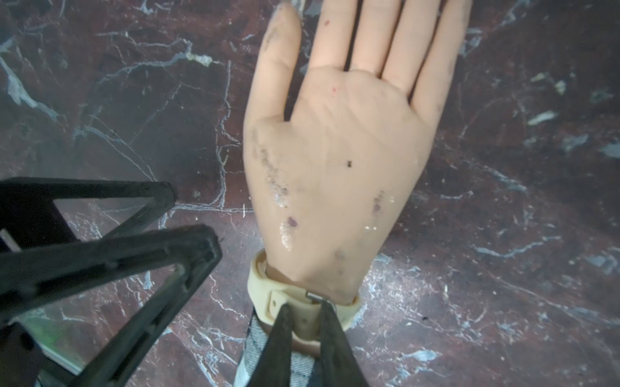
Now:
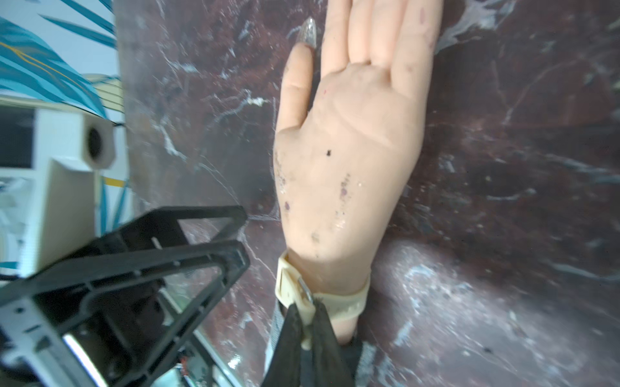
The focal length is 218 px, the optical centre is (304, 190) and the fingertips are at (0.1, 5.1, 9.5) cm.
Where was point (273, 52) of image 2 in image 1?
[232, 2]
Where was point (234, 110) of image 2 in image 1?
[162, 63]
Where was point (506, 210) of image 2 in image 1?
[452, 206]
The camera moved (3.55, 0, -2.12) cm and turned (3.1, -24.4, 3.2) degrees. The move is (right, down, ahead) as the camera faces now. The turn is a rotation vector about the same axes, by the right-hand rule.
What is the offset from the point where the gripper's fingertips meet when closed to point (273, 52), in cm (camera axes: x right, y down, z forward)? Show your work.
In image 1: (232, 2)
Lens distortion: small
With the camera's turn undone = (232, 2) rotated by (-3.1, 24.4, -3.2) degrees = (319, 32)
Parallax in x = 319 - 273 = 46 px
Pixels from centre = 319 - 304 = 15 px
Depth = (focal length × move right - pixels from centre × move ahead) / parallax = (218 × 3.55 - 15 × (-2.12)) / 46 = (773.9 - (-31.8)) / 46 = 805.7 / 46 = 17.5 cm
Right of the camera ≈ -2.5 cm
Down from the camera ≈ -10.4 cm
Offset = (right, down, depth) - fingertips = (-2.5, -10.4, 17.5) - (0.1, 5.1, 9.5) = (-2.6, -15.5, 8.0) cm
Between the fingers? no
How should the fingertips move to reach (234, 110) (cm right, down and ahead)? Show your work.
In image 1: (162, 63)
Lens distortion: small
With the camera's turn undone = (162, 63) rotated by (-3.1, 24.4, -3.2) degrees = (268, 101)
Parallax in x = 268 - 234 = 34 px
Pixels from centre = 268 - 304 = -36 px
Depth = (focal length × move right - pixels from centre × move ahead) / parallax = (218 × 3.55 - (-36) × (-2.12)) / 34 = (773.9 - 76.32) / 34 = 697.58 / 34 = 20.5 cm
Right of the camera ≈ -6.6 cm
Down from the camera ≈ -7.0 cm
Offset = (right, down, depth) - fingertips = (-6.6, -7.0, 20.5) - (0.1, 5.1, 9.5) = (-6.7, -12.1, 11.0) cm
Between the fingers? no
